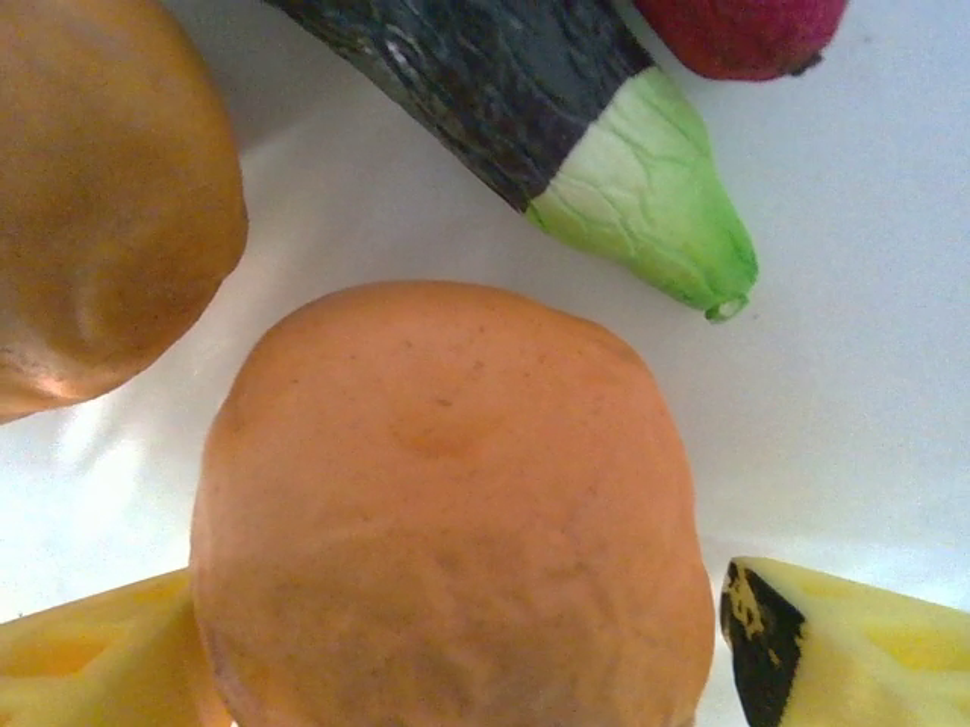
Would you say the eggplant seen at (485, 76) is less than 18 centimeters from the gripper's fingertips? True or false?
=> true
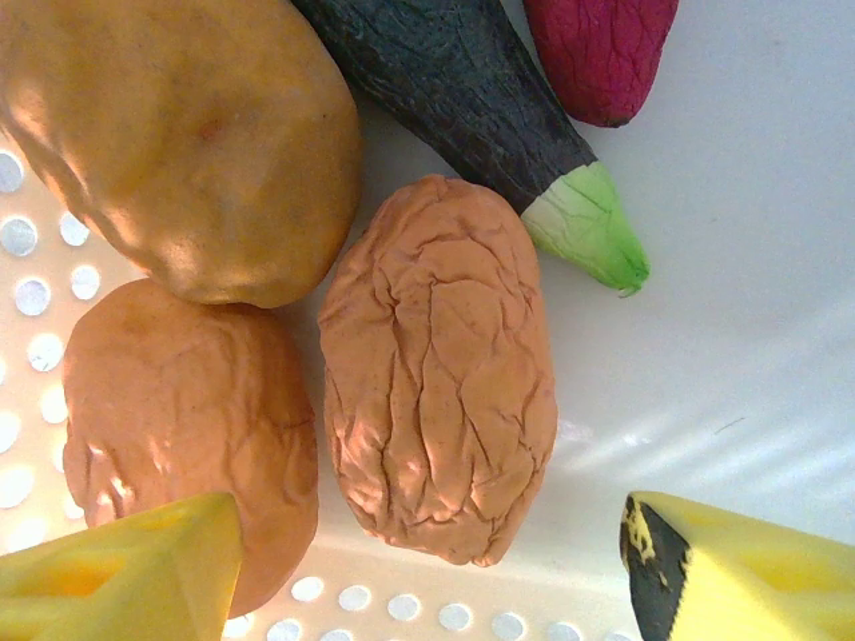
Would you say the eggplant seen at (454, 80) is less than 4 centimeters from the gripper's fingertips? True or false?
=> false
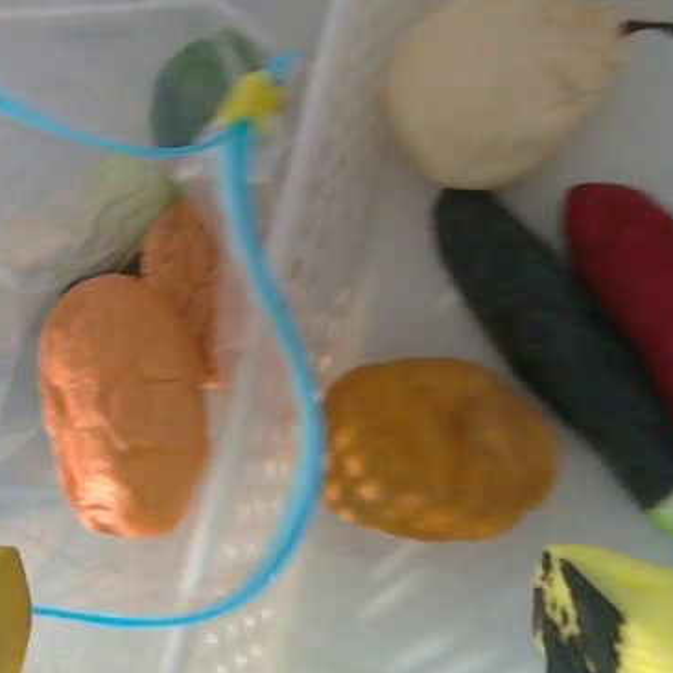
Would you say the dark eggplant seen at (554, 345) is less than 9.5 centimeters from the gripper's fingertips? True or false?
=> false
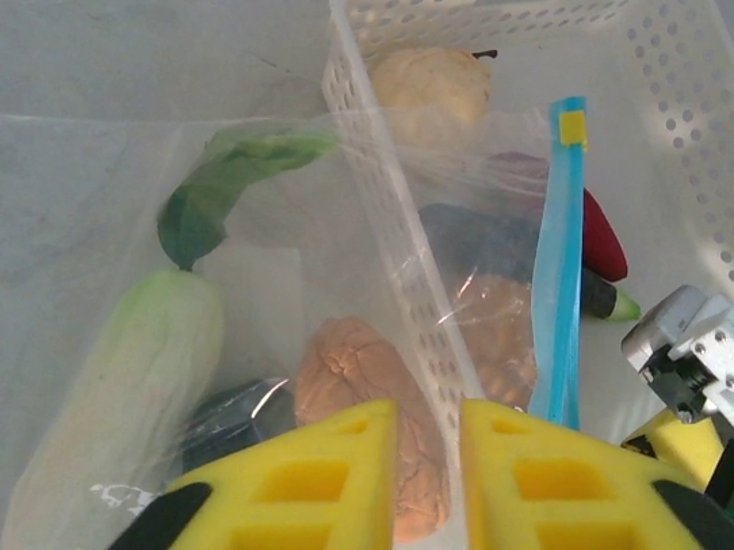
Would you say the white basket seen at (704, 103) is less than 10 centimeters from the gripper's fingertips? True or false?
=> false
